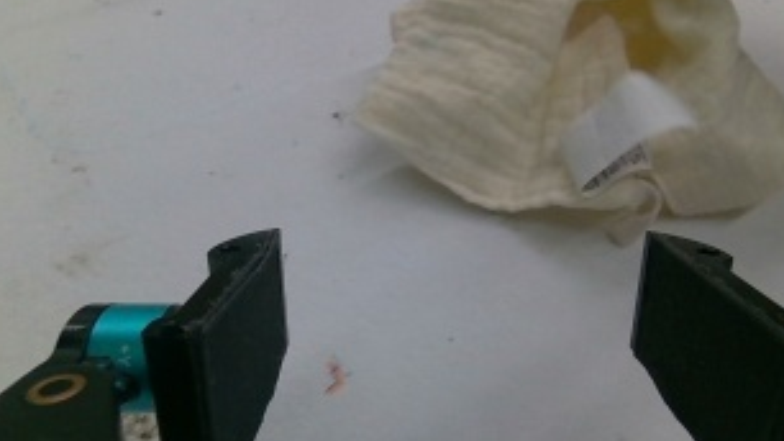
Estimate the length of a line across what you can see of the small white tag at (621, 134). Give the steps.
Physical size: about 4.8 cm
Edges: (574, 177), (669, 92)
Size in the image = sqrt((669 - 574)^2 + (177 - 92)^2) = 127 px
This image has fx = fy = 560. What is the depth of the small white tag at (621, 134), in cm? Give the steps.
Depth = focal length * physical size / size in the image = 560 * 4.8 / 127 = 21.2 cm
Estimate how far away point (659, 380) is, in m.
0.10
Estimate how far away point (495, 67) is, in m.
0.22
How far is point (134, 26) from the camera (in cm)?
32.1
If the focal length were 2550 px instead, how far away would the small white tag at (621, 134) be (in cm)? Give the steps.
Depth = focal length * physical size / size in the image = 2550 * 4.8 / 127 = 96.4 cm
